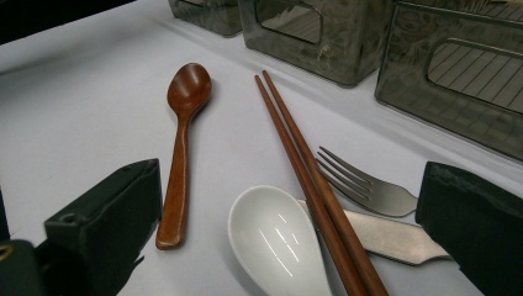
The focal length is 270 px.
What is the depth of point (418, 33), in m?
0.17
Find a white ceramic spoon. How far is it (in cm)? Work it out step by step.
Position in the image: (273, 238)
Opposite edges: (236, 256), (315, 235)
Size in pixels = sqrt((315 - 236)^2 + (256 - 235)^2) = 82 px
Actual size: about 4.0 cm
Distance from the camera = focal length * actual size / size in pixels = 270 * 4.0 / 82 = 13.2 cm
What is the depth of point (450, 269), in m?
0.13
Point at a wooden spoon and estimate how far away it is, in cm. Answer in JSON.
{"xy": [191, 84], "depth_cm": 24.0}
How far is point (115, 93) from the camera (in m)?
0.28
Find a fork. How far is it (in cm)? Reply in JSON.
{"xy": [384, 197], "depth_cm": 15.7}
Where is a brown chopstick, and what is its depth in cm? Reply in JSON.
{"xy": [369, 275], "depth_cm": 11.7}
